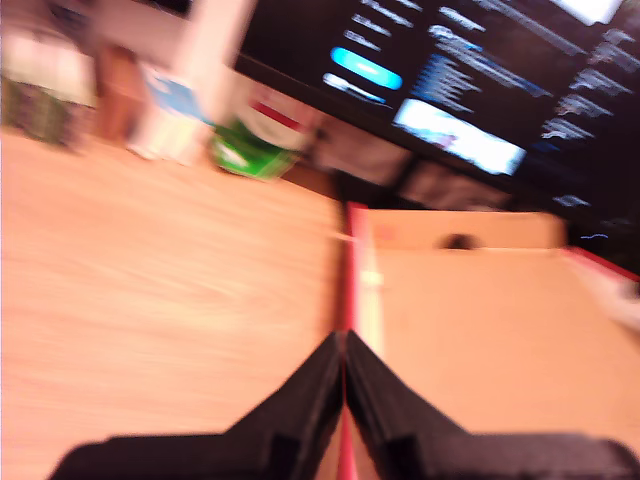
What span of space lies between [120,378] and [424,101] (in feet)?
1.32

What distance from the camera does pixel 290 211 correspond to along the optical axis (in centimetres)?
51.4

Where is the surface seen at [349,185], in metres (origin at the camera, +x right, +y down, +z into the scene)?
(0.026, -0.091, 0.643)

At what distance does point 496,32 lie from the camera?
46.8cm

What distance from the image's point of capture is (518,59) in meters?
0.48

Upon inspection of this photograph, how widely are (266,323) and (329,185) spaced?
32.8 cm

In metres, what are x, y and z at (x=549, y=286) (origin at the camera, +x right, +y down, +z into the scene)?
(0.203, 0.035, 0.423)

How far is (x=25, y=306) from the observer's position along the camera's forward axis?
10.32 inches

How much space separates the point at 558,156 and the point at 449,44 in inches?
7.72

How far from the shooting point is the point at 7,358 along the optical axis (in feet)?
0.77

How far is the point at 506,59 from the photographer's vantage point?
48.2 cm

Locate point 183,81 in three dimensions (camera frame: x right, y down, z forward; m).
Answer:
(-0.177, -0.202, 0.545)

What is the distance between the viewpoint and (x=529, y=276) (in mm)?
435

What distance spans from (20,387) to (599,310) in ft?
1.40

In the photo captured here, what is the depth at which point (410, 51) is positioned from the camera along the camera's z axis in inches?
18.42

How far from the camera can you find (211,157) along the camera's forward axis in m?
0.53

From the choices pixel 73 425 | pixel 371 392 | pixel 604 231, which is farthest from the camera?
pixel 604 231

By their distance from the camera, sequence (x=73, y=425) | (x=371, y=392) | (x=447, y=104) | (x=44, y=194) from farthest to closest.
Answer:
(x=447, y=104), (x=44, y=194), (x=73, y=425), (x=371, y=392)

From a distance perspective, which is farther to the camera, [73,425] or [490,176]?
[490,176]

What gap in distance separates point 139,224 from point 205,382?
0.16 metres

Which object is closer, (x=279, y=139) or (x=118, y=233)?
(x=118, y=233)

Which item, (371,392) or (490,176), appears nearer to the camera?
(371,392)

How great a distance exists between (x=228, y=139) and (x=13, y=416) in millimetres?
404
